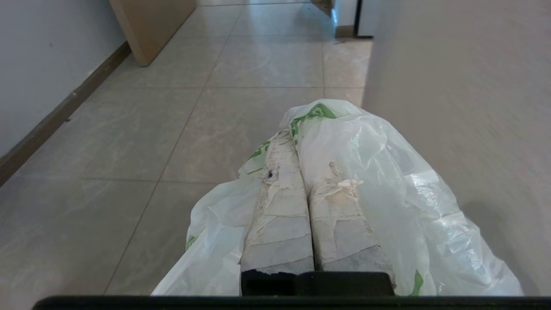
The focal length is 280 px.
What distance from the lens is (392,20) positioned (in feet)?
1.494

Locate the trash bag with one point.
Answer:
[366, 172]

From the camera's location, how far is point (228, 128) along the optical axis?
1199 millimetres

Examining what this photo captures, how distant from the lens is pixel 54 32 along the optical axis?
1255 mm

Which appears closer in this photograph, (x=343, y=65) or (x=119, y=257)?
(x=119, y=257)

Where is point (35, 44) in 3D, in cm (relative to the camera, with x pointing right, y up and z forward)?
(-101.8, 47.8, 116.8)

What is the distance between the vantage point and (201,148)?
3.694 feet

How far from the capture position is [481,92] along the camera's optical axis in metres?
0.226

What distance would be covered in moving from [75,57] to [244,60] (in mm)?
852

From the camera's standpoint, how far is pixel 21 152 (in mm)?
1114

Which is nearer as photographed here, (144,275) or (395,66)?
(395,66)

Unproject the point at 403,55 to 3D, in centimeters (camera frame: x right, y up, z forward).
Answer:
(18.5, 14.9, 40.5)

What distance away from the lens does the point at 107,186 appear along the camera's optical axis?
1.015m

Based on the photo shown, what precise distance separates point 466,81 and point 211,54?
1.660 metres

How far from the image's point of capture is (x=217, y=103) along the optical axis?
1.338 m

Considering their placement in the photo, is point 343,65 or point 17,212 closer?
point 17,212

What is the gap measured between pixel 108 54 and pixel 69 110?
45.9 centimetres

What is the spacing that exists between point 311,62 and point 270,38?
41.7 centimetres
